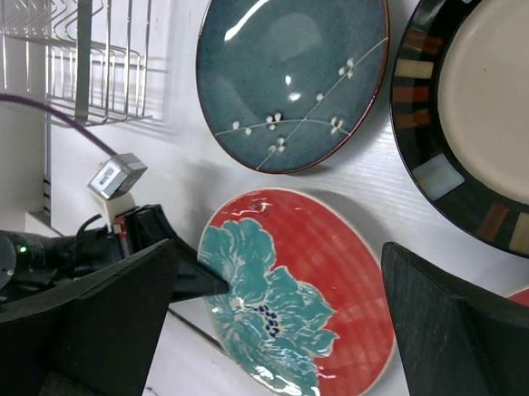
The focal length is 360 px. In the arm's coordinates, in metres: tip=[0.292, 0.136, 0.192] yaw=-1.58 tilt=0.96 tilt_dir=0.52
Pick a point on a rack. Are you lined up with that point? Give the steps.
Rack: at (85, 64)
Spot straight below the gripper: (411, 210)
Gap right in the picture ≈ -0.308 m
Gap up in the picture ≈ 0.143 m
Picture right, in the arm's axes = (cos(yaw), sin(yaw)) = (cos(-1.58), sin(-1.58)) = (-0.009, -1.000)
Picture up, in the arm's axes = (-sin(yaw), cos(yaw)) = (1.000, -0.009)
Move = gap right · picture right + gap up · picture up = -0.308 · (-0.009, -1.000) + 0.143 · (1.000, -0.009) = (0.146, 0.307) m
Goal = tip + move = (0.292, 0.136) + (0.146, 0.307) = (0.438, 0.443) m
Distance to move = √(0.146² + 0.307²) = 0.340 m
Lined up (within 0.02 m)? 0.340 ≥ 0.02, so no
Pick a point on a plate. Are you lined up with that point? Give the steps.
Plate: at (303, 320)
Spot straight below the gripper: (411, 210)
Gap right in the picture ≈ -0.097 m
Gap up in the picture ≈ -0.113 m
Picture right, in the arm's axes = (cos(yaw), sin(yaw)) = (cos(-1.58), sin(-1.58)) = (-0.009, -1.000)
Picture up, in the arm's axes = (-sin(yaw), cos(yaw)) = (1.000, -0.009)
Move = gap right · picture right + gap up · picture up = -0.097 · (-0.009, -1.000) + (-0.113) · (1.000, -0.009) = (-0.112, 0.098) m
Goal = tip + move = (0.292, 0.136) + (-0.112, 0.098) = (0.180, 0.234) m
Distance to move = √((-0.112)² + 0.098²) = 0.149 m
Lined up (within 0.02 m)? 0.149 ≥ 0.02, so no
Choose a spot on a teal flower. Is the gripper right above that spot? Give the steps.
Teal flower: at (270, 318)
Spot straight below the gripper: (411, 210)
Gap right in the picture ≈ -0.136 m
Gap up in the picture ≈ -0.120 m
Picture right, in the arm's axes = (cos(yaw), sin(yaw)) = (cos(-1.58), sin(-1.58)) = (-0.009, -1.000)
Picture up, in the arm's axes = (-sin(yaw), cos(yaw)) = (1.000, -0.009)
Move = gap right · picture right + gap up · picture up = -0.136 · (-0.009, -1.000) + (-0.120) · (1.000, -0.009) = (-0.119, 0.137) m
Goal = tip + move = (0.292, 0.136) + (-0.119, 0.137) = (0.173, 0.273) m
Distance to move = √((-0.119)² + 0.137²) = 0.181 m
Lined up (within 0.02 m)? 0.181 ≥ 0.02, so no
